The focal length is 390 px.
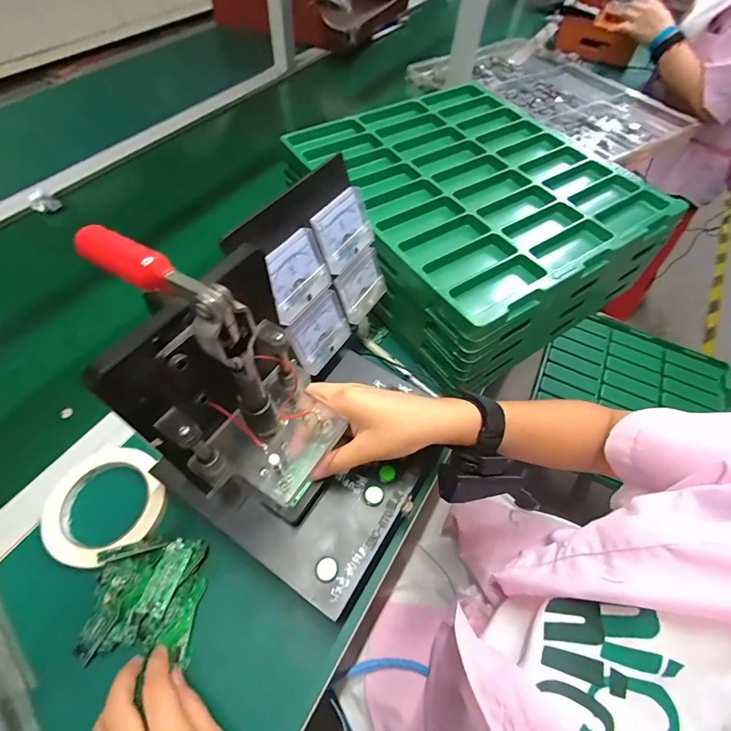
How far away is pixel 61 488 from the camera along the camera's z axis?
1.218 ft

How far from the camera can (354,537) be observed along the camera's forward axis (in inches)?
12.95

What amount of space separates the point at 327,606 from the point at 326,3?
167.8 centimetres

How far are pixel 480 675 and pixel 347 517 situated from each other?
0.141 m

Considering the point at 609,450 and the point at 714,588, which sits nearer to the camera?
the point at 714,588

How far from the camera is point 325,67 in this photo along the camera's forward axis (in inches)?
46.89

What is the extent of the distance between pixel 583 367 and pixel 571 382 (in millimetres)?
56

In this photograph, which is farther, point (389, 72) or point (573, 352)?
point (389, 72)

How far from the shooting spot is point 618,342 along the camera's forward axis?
868mm

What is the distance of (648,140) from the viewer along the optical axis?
2.550ft

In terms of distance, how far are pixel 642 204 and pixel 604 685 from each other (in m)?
0.525

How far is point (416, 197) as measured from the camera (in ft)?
1.650

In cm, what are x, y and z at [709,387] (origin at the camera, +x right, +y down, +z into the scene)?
(72.1, 4.6, 81.4)

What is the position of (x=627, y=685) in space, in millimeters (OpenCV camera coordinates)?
(146, 178, 217)

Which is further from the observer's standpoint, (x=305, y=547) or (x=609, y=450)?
(x=609, y=450)

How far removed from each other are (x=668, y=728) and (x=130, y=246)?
35.9 centimetres

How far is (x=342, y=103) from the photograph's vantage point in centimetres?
127.7

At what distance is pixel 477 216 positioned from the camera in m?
0.465

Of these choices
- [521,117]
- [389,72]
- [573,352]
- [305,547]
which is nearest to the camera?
[305,547]

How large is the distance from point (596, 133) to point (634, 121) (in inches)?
4.27

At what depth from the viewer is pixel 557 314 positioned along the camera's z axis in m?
0.463

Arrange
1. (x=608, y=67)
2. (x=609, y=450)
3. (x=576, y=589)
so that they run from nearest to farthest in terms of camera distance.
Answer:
(x=576, y=589), (x=609, y=450), (x=608, y=67)

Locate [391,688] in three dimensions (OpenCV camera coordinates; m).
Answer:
(0.029, 0.370, 0.445)
